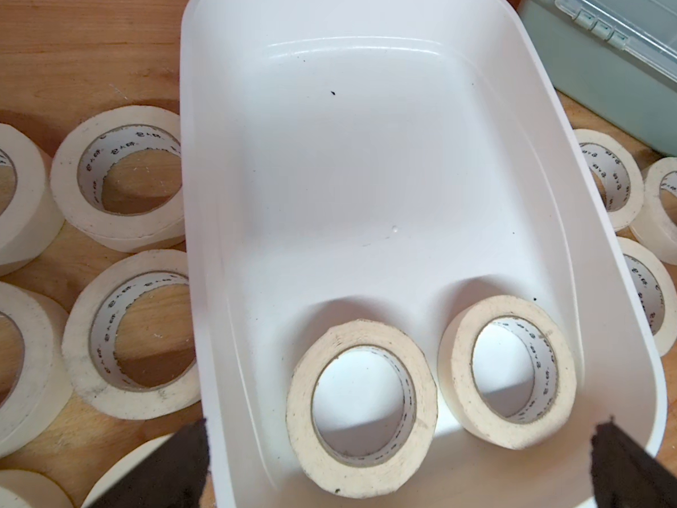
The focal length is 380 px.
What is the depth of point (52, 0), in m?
0.391
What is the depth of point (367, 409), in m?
0.320
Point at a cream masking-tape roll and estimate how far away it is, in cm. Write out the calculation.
Location: (360, 475)
Opposite edges: (288, 393), (435, 425)
Span in the image = √((435 − 288)² + (425 − 393)²) = 150 px
Real span ≈ 11.3 cm
Distance from the camera = focal length × real span / span in the image = 380 × 11.3 / 150 = 28.6 cm
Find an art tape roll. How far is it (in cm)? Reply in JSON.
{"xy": [128, 129], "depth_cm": 33.2}
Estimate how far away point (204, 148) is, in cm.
29.9
